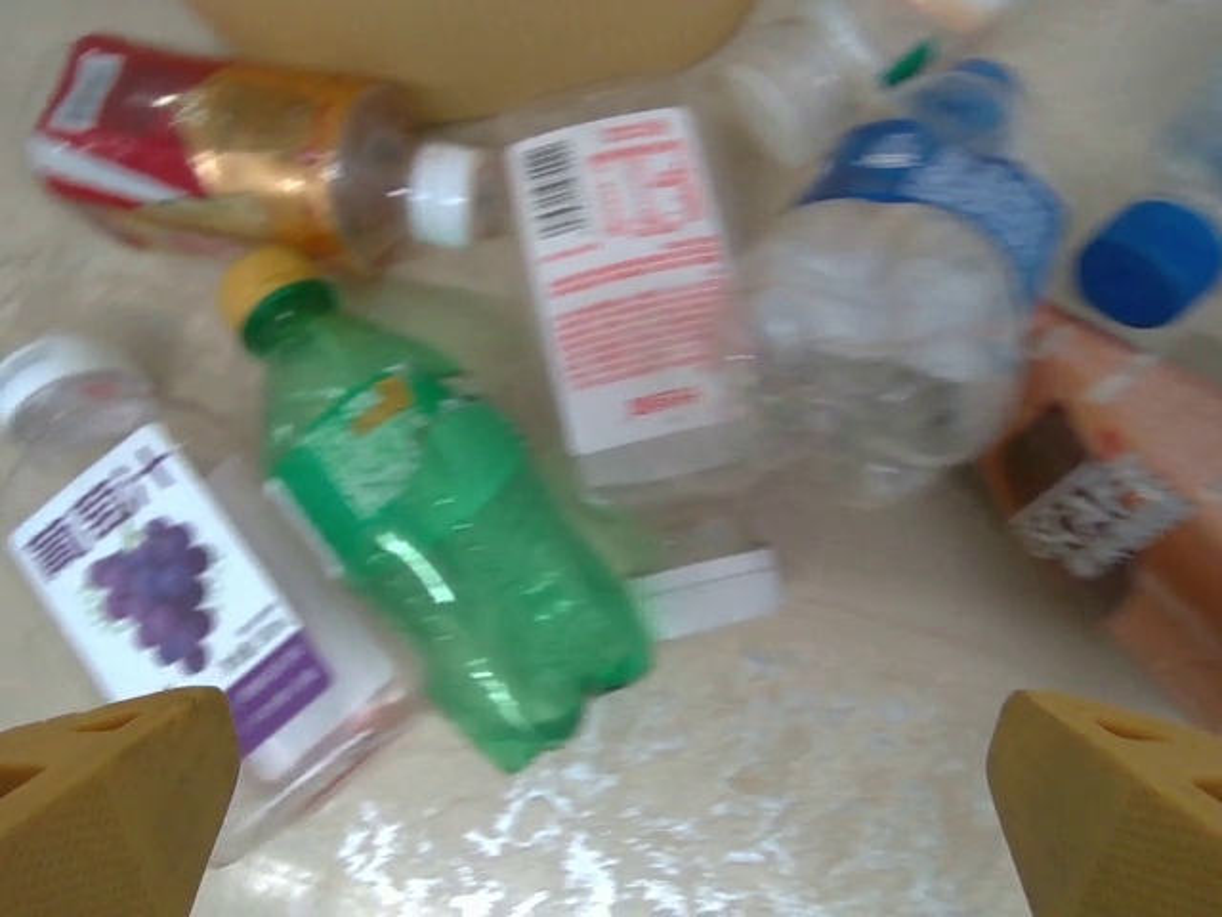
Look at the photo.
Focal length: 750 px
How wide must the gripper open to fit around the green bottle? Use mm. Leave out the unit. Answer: 59
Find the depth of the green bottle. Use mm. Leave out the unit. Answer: 181
